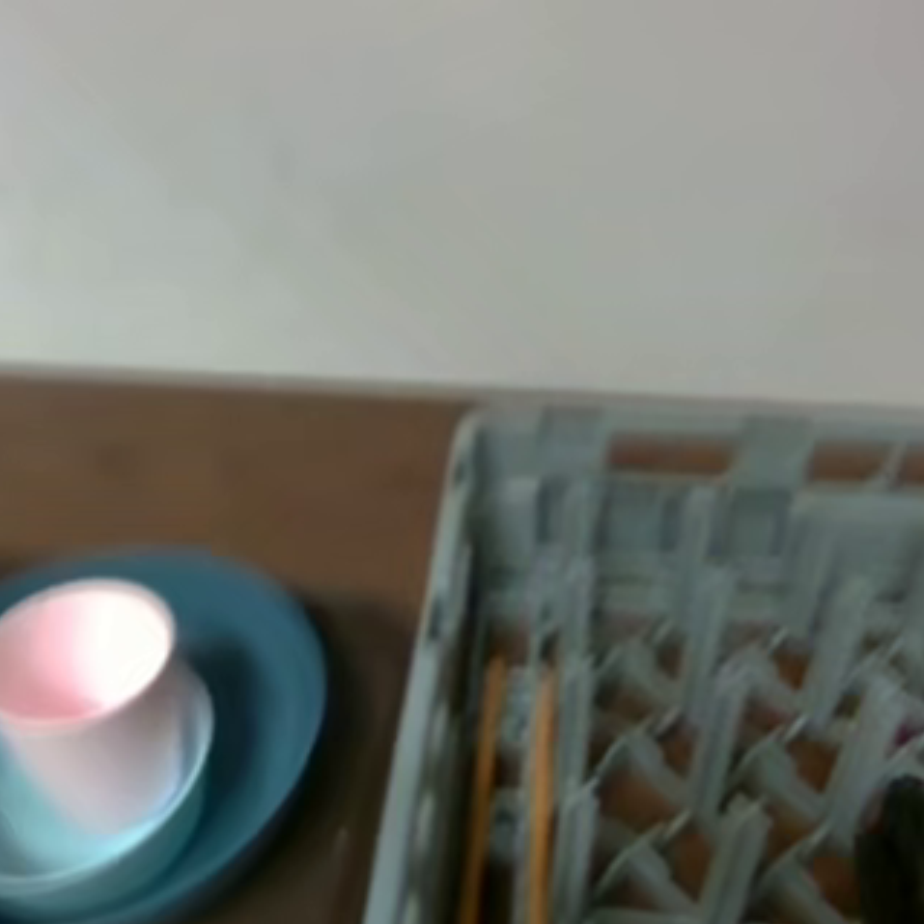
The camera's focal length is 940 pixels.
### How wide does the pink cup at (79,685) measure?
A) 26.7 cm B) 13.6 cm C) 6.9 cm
C) 6.9 cm

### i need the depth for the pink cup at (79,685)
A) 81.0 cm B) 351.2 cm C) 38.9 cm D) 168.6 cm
C) 38.9 cm

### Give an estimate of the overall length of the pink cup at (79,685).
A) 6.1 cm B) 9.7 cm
B) 9.7 cm

